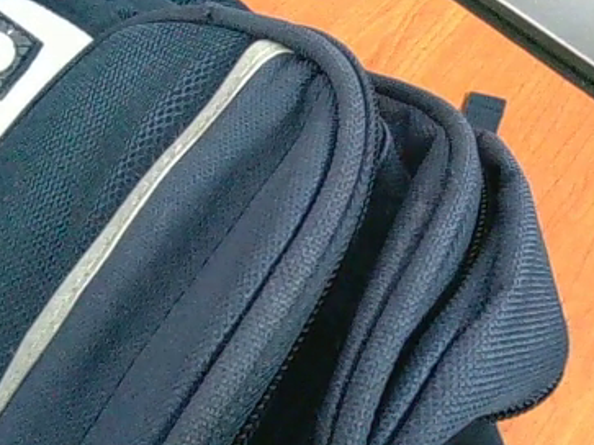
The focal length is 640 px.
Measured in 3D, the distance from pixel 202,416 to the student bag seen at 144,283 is 0.04m.
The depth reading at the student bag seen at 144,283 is 0.12m.
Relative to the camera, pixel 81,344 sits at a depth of 0.12m.
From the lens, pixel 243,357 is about 0.10m away.
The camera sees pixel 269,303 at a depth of 0.10m.
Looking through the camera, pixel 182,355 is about 0.10m away.
